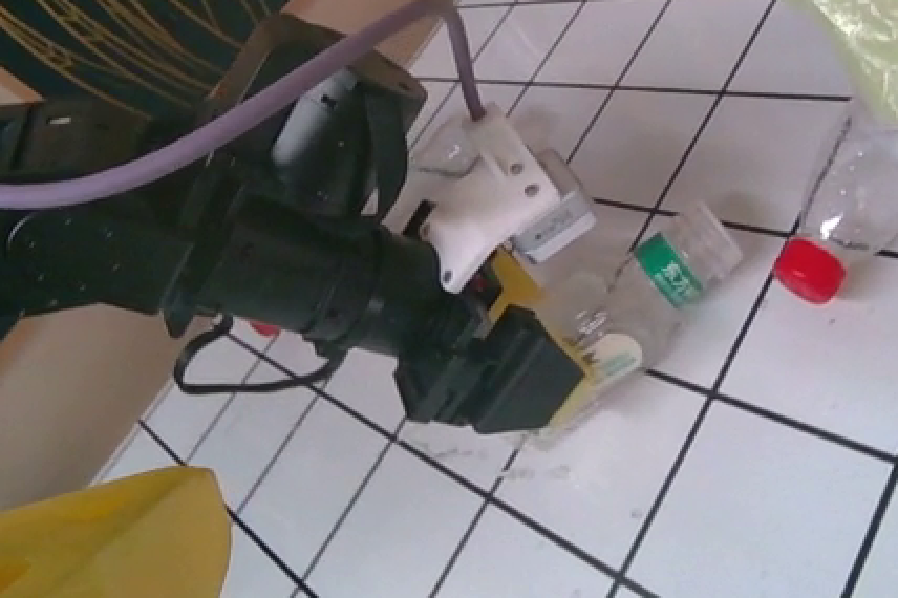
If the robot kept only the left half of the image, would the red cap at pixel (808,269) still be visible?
no
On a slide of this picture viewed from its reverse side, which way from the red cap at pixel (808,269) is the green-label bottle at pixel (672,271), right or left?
right
